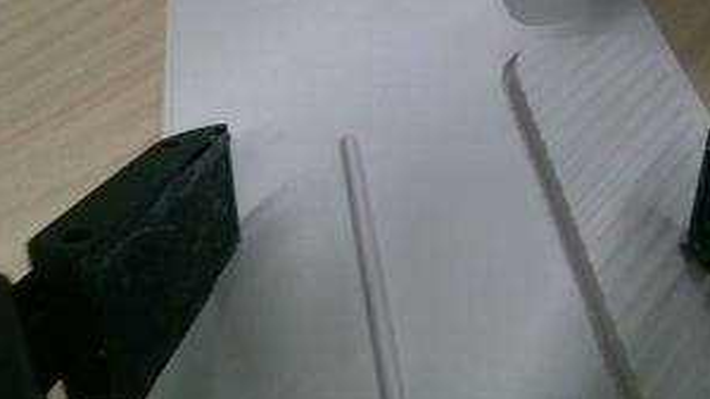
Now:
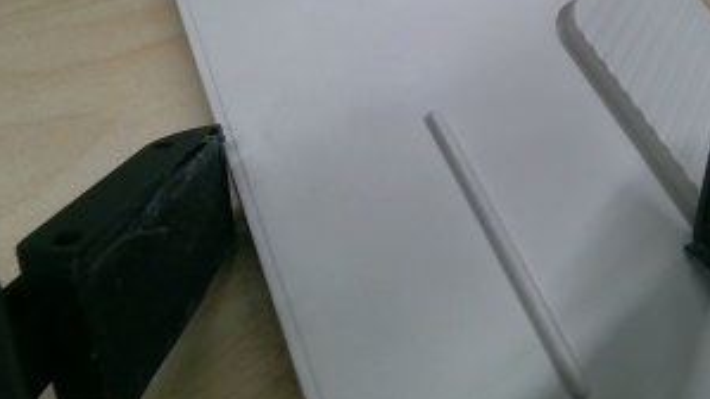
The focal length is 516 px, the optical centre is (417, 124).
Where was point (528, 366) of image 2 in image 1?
out of view
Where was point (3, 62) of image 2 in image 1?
out of view
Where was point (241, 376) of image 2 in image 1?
out of view
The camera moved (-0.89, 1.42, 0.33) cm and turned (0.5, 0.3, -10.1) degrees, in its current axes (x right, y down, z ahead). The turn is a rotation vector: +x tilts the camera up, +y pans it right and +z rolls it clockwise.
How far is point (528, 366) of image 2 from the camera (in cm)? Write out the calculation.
Same point in image 1: out of view, so can't triangulate
Depth by eye ~ 7.3 cm
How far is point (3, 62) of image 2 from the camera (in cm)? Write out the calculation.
Same point in image 1: out of view, so can't triangulate
Depth by eye ~ 10.6 cm
